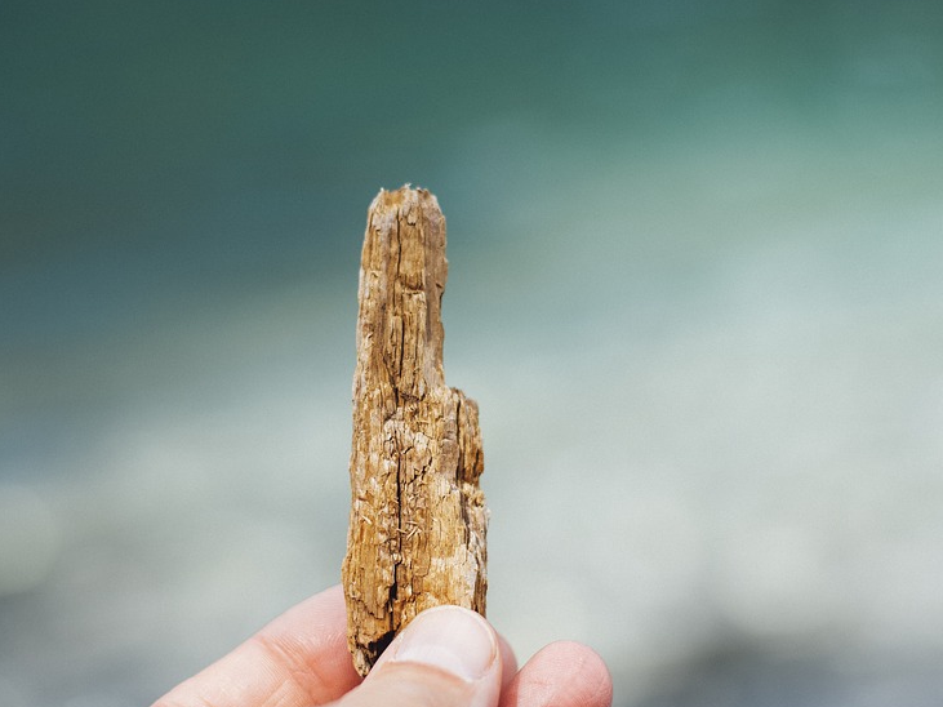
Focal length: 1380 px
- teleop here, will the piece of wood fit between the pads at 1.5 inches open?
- yes
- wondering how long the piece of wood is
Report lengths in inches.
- 2.9 inches
